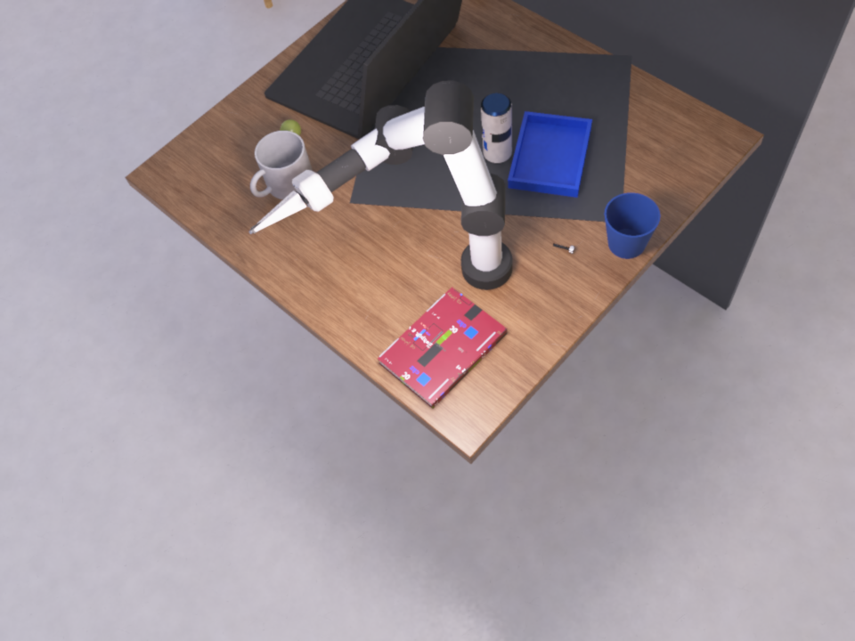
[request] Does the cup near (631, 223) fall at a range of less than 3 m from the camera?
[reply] Yes
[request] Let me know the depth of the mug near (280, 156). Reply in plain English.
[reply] 1.64 m, roughly.
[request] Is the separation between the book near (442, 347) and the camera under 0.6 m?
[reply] No
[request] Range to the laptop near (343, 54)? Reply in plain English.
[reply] 1.78 m from the camera.
